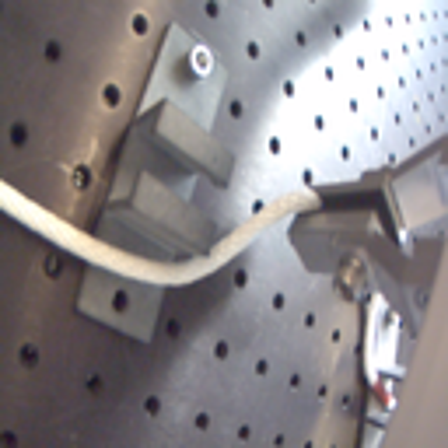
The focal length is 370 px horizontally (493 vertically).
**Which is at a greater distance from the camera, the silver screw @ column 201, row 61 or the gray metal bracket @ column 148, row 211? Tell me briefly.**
The silver screw, I'd say.

